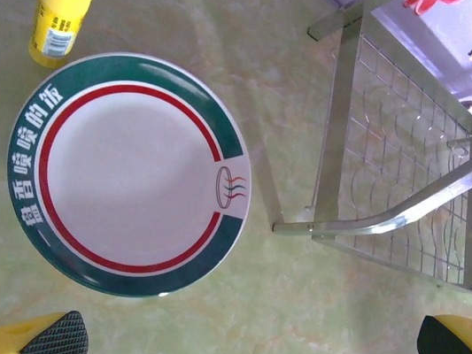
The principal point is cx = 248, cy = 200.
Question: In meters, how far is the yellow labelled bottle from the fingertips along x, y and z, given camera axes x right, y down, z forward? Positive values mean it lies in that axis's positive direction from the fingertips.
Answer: (-0.107, -0.140, 0.102)

